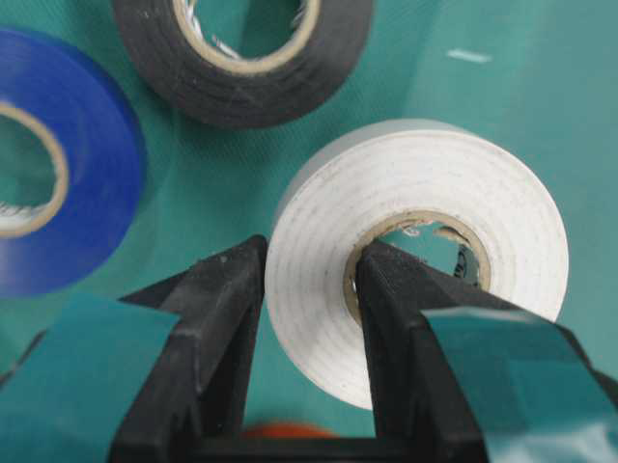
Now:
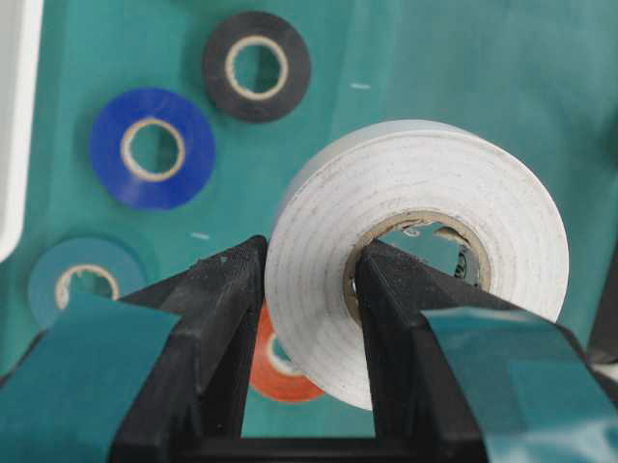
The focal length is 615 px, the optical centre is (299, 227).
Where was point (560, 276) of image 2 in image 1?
moved
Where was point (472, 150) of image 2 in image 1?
moved
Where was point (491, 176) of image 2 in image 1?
moved
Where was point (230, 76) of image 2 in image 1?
[180, 13]
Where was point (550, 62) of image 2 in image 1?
out of view
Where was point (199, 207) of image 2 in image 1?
[109, 279]
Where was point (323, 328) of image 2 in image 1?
moved
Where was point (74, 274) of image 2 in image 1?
out of view
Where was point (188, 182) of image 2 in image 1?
[78, 244]
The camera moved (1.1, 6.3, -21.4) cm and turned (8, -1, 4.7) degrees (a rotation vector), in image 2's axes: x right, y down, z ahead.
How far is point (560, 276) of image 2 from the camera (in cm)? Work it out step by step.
In image 1: it moved, so can't triangulate
Estimated depth ≈ 15.2 cm
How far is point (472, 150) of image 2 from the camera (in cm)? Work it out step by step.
In image 1: it moved, so can't triangulate
Estimated depth ≈ 13.9 cm
